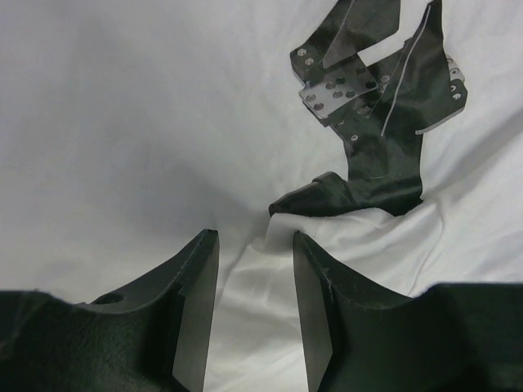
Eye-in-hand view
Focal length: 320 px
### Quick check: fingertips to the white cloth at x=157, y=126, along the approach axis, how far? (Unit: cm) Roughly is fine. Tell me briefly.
3 centimeters more.

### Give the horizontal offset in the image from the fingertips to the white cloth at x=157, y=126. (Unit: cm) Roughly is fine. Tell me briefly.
About 4 centimeters left.

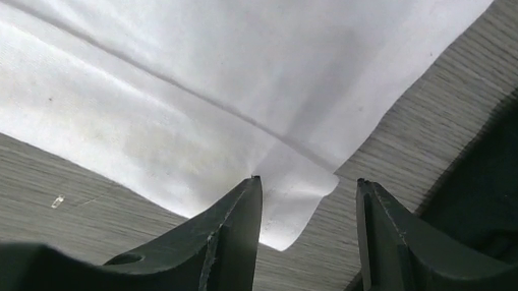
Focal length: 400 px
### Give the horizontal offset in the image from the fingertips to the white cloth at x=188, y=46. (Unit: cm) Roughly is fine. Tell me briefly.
About 4 centimeters left.

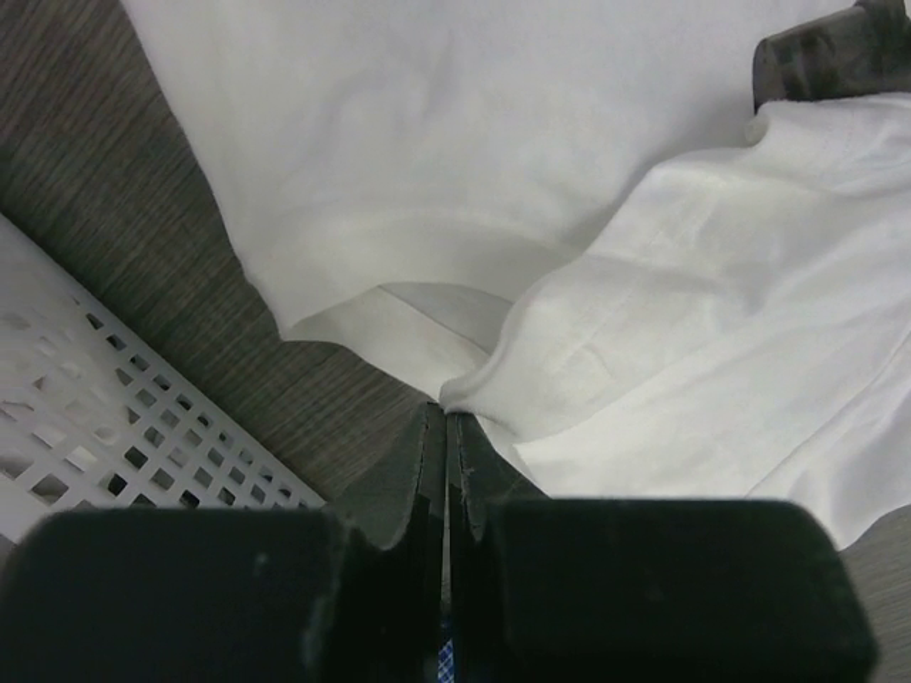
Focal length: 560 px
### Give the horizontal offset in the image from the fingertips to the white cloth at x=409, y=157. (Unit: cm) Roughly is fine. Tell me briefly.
About 1 centimeter left.

